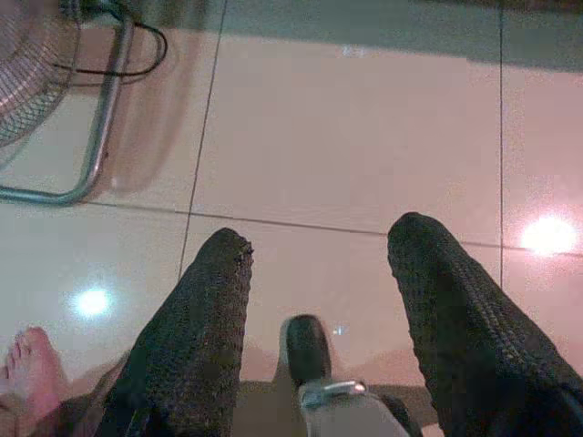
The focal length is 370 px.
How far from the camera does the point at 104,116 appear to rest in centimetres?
68.1

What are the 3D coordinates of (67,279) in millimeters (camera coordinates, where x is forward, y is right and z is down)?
(652, -398, 111)

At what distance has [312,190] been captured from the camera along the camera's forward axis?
2.241 feet

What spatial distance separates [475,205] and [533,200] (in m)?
0.108

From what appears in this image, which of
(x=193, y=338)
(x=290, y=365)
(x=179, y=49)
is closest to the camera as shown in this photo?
(x=193, y=338)

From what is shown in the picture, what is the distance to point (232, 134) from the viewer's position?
70.4 cm

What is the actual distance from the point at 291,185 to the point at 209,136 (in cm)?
18.3

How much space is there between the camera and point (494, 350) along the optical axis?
0.197 ft

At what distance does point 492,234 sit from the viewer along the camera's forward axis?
0.668 meters

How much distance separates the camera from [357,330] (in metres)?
0.632

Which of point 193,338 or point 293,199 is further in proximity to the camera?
point 293,199

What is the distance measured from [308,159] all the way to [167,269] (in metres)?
0.324

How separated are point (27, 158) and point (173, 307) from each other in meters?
0.785

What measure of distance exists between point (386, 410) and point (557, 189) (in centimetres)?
59.3

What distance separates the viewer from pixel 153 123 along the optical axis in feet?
2.311

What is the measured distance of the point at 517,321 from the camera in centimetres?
6.4

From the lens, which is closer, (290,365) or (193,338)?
(193,338)

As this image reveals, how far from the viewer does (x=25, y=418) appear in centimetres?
57.3

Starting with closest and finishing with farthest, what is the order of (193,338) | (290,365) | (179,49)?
(193,338) < (290,365) < (179,49)

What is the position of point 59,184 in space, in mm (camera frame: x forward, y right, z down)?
(677, -428, -59)

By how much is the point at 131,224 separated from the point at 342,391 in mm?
490

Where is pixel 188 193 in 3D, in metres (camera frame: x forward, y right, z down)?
(0.681, -0.192, -0.042)

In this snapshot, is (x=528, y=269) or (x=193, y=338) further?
(x=528, y=269)
